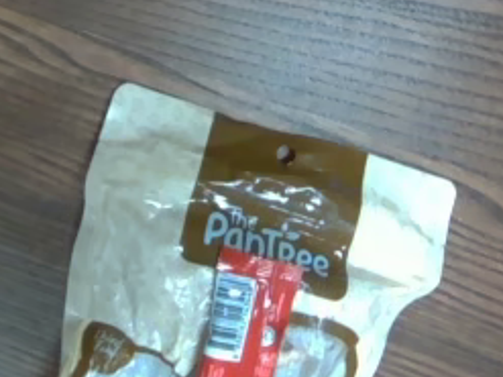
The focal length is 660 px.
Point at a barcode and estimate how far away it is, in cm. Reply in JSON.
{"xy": [233, 288], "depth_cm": 25.8}
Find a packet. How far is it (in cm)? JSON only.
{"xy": [206, 182], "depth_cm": 27.0}
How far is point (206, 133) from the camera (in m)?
0.280
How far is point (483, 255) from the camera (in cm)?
29.0
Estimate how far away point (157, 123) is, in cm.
28.2
